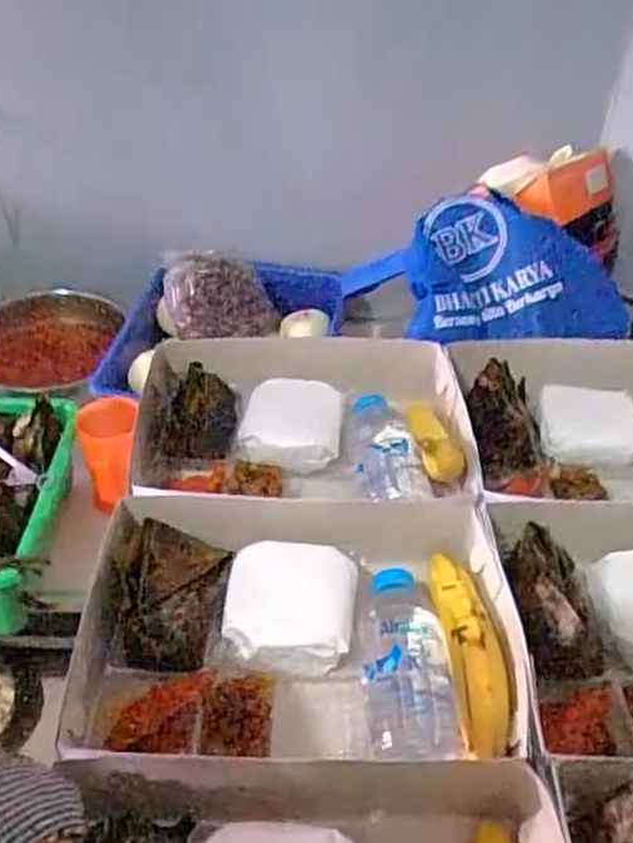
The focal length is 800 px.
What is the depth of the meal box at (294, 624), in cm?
55.1
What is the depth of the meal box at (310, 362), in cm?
70.9
